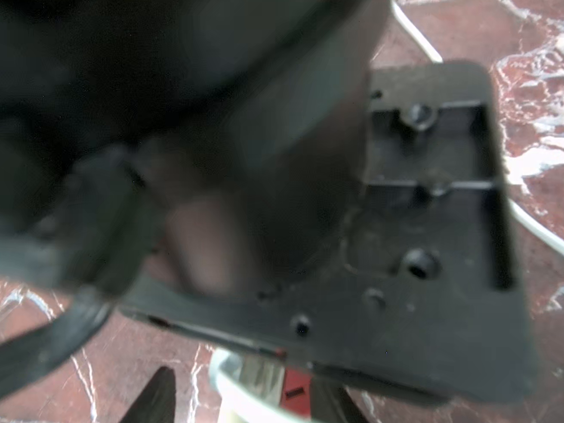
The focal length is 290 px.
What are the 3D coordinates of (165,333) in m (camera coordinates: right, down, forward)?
(-0.067, 0.065, 0.157)

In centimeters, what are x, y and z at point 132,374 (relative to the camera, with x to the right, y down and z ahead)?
(-8.4, 8.5, 15.1)

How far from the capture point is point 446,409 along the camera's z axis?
0.456ft

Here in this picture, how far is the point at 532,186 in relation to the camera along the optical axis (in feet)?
0.560

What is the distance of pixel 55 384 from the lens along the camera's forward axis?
15.2 centimetres

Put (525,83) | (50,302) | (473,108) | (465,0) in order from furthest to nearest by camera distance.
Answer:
(465,0), (525,83), (50,302), (473,108)

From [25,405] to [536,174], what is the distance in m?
0.309

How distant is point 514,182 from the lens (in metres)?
0.172

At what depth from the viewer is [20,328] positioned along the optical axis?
165 millimetres

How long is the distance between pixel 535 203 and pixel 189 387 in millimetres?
200

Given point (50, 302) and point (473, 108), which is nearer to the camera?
point (473, 108)

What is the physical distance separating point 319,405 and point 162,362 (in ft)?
0.344

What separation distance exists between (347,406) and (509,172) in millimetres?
156

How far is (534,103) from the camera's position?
0.614 ft

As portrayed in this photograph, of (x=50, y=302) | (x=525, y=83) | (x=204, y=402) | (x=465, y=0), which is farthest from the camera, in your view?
(x=465, y=0)

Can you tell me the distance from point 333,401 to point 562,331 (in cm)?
13.0

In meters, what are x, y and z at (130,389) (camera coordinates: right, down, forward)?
(-0.084, 0.092, 0.148)

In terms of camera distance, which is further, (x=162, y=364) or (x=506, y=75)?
(x=506, y=75)

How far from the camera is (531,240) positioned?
161 millimetres

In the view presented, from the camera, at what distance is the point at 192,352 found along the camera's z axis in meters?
0.153

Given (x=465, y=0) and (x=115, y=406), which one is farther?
(x=465, y=0)

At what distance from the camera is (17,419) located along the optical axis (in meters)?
0.146

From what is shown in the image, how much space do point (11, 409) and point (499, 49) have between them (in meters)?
0.361
